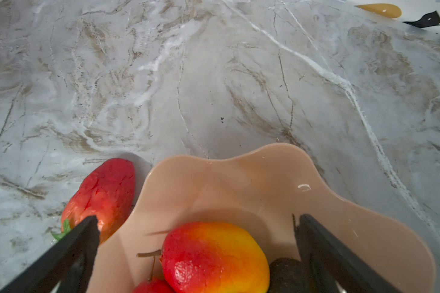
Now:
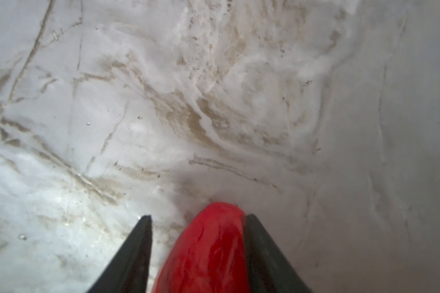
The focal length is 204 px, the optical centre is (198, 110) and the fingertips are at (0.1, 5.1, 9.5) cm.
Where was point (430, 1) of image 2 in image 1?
[192, 54]
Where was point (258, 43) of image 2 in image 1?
[112, 96]
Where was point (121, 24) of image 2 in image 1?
[44, 109]
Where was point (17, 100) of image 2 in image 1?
out of view
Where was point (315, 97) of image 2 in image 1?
[145, 111]
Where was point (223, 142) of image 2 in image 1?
[100, 148]
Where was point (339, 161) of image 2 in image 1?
[164, 138]
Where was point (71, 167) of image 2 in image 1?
[18, 186]
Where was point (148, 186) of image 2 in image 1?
[61, 183]
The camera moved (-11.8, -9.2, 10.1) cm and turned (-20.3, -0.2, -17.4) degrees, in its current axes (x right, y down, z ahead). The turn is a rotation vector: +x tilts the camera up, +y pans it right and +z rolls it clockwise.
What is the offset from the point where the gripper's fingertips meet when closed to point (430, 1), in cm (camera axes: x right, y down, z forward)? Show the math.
Same point in image 1: (192, 54)
Lens distortion: small
Without the rotation = (192, 54) rotated by (20.3, 0.2, 17.4) degrees = (224, -34)
Disparity in x = 224 - 430 = -206 px
Pixels from centre = 224 - 198 = 26 px
Depth = (focal length × move right - pixels from centre × move ahead) / disparity = (204 × (-11.8) - 26 × 10.1) / (-206) = (-2407.2 - 262.6) / (-206) = -2669.8 / (-206) = 13.0 cm
Right of the camera ≈ 14.9 cm
Down from the camera ≈ -6.5 cm
From the fingertips = (right, down, depth) - fingertips = (14.9, -6.5, 13.0) - (0.1, 5.1, 9.5) = (14.8, -11.6, 3.5) cm
Would closing now pinch that exact spot? no
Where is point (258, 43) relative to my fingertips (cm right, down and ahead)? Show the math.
Same point in image 1: (112, 96)
Lens distortion: small
Without the rotation = (112, 96) rotated by (20.3, 0.2, 17.4) degrees = (124, -10)
Disparity in x = 124 - 258 = -134 px
Pixels from centre = 124 - 198 = -74 px
Depth = (focal length × move right - pixels from centre × move ahead) / disparity = (204 × (-11.8) - (-74) × 10.1) / (-134) = (-2407.2 - (-747.4)) / (-134) = -1659.8 / (-134) = 12.4 cm
Right of the camera ≈ 3.6 cm
Down from the camera ≈ -3.8 cm
From the fingertips = (right, down, depth) - fingertips = (3.6, -3.8, 12.4) - (0.1, 5.1, 9.5) = (3.5, -8.9, 2.9) cm
Would closing now pinch that exact spot? no
